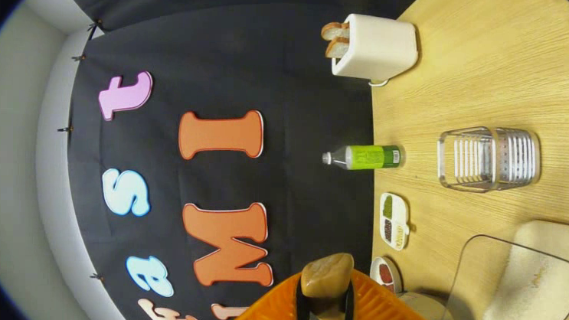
How far is pixel <144, 99> from me, looking through this camera? Answer: Around 30.5 in.
How far is pixel <456, 119> from me, looking through this camera? Answer: Around 13.7 in.
How far is pixel <145, 100> from me, looking through this camera? Answer: Around 30.6 in.
How far is pixel <474, 87> from me, looking through this camera? Answer: Around 11.2 in.
